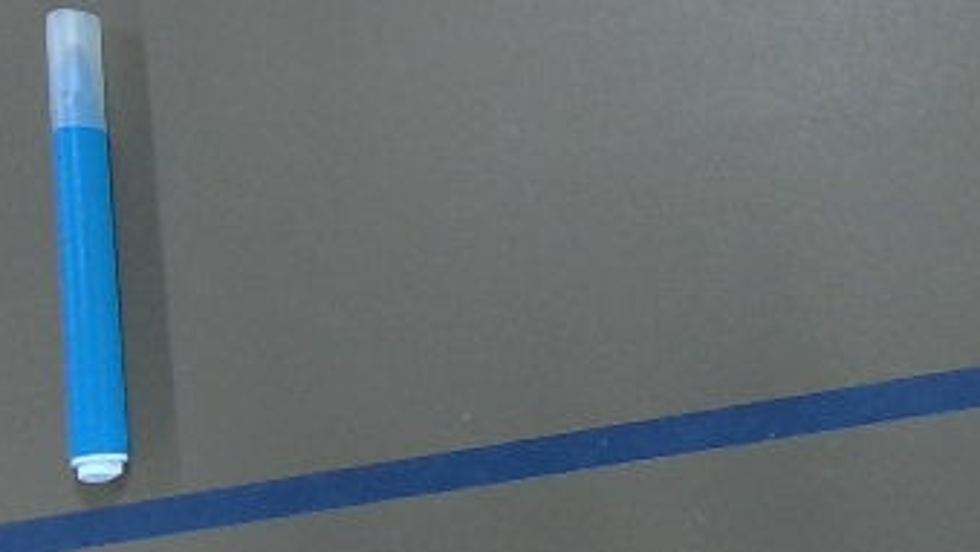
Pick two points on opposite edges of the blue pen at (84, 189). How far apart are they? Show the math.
Physical span ≈ 13.5 cm
Endpoints: (75, 9), (101, 485)
Apparent span = √((101 - 75)² + (485 - 9)²) = 477 px
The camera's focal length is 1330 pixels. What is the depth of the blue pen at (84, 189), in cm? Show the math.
Distance from the camera = focal length · physical span / apparent span = 1330 · 13.5 / 477 = 37.6 cm
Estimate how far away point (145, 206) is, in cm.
37.8
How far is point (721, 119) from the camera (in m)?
0.359
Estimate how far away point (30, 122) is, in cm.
38.8
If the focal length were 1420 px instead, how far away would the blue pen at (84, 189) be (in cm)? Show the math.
Distance from the camera = focal length · physical span / apparent span = 1420 · 13.5 / 477 = 40.2 cm
